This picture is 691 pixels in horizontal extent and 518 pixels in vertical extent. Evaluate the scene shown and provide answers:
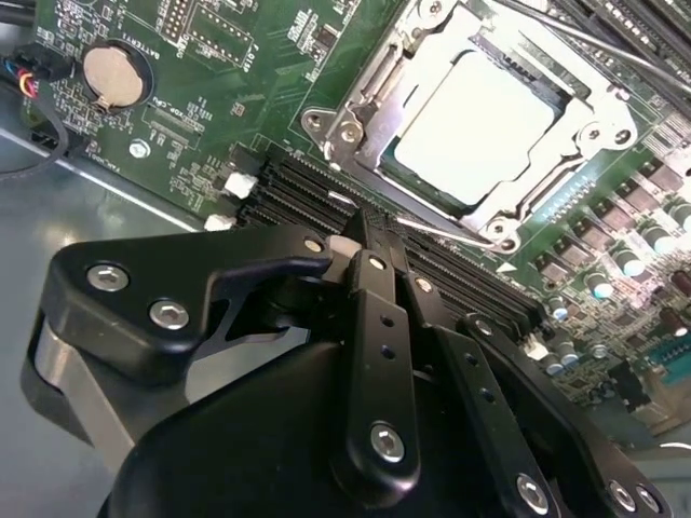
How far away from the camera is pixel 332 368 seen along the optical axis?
0.081 m

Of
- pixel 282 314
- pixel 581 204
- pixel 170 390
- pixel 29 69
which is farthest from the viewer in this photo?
pixel 581 204

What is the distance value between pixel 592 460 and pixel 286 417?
0.061 m

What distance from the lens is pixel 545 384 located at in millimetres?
103

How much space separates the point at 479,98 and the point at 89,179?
5.81 inches

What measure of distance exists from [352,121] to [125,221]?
0.094 metres

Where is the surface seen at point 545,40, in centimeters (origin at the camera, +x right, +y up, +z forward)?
(6.3, 6.8, 13.3)

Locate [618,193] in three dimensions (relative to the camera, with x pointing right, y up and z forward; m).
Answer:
(0.104, 0.024, 0.160)

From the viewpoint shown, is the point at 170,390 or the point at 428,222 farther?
the point at 428,222

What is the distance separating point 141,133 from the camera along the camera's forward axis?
0.531 feet

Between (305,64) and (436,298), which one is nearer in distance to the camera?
(436,298)

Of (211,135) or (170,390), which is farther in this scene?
(211,135)

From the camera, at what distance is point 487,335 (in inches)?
4.52

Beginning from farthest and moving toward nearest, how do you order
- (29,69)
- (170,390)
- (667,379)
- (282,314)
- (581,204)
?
(667,379)
(581,204)
(29,69)
(282,314)
(170,390)

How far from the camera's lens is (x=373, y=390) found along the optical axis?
2.79 inches

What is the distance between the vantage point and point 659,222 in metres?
0.168

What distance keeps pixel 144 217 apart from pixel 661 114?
19.2 centimetres

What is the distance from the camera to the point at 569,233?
174mm

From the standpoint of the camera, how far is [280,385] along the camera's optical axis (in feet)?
0.237

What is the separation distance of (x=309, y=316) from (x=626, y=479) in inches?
2.97

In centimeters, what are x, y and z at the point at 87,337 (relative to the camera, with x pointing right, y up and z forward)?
(-4.0, -1.3, 6.7)

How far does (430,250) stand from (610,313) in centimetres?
9.4

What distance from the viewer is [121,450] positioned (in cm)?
6.2
